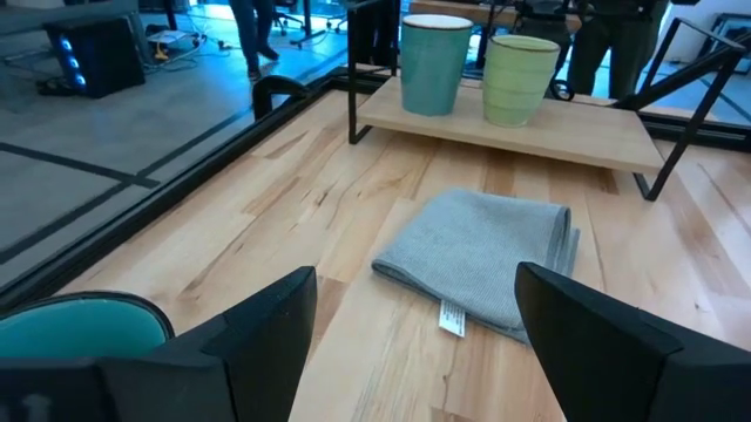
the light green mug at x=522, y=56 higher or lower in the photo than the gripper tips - Higher
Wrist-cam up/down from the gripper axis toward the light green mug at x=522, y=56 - Up
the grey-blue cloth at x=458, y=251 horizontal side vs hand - Right
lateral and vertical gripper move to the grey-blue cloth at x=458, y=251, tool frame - 6.3 cm to the right / 9.9 cm down
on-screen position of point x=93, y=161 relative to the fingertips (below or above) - Above
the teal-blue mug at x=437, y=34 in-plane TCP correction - 5.9 cm to the right / 10.5 cm up
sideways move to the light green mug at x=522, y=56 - 16.2 cm to the right
